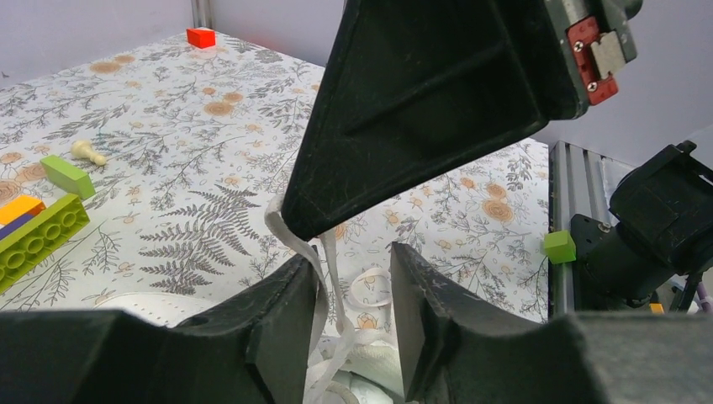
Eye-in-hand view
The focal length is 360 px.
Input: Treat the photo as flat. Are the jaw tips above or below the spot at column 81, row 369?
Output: above
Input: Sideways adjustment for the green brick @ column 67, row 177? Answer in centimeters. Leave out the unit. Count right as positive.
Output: -27.3
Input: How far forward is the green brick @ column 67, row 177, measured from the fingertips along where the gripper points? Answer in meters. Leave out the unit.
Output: 0.156
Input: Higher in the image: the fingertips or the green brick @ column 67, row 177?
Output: the green brick @ column 67, row 177
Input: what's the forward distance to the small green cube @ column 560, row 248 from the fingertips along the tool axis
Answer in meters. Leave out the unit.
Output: 0.134
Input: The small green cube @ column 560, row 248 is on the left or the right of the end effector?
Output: right
